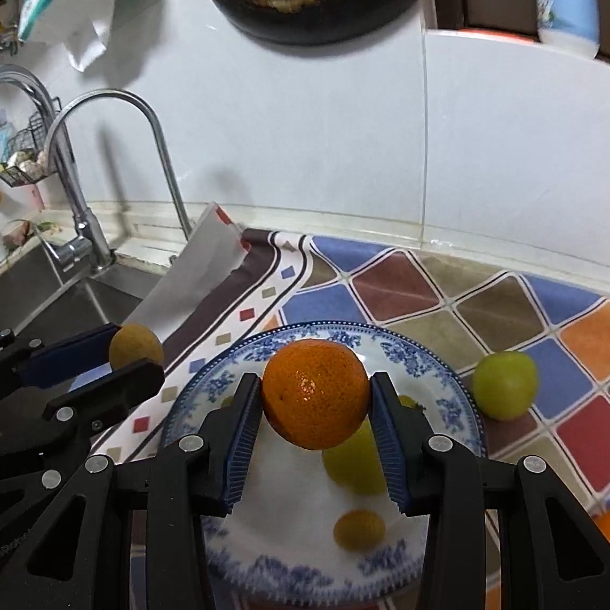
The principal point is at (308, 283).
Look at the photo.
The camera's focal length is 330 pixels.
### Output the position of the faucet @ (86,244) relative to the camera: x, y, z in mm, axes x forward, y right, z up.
(435, -369, 78)

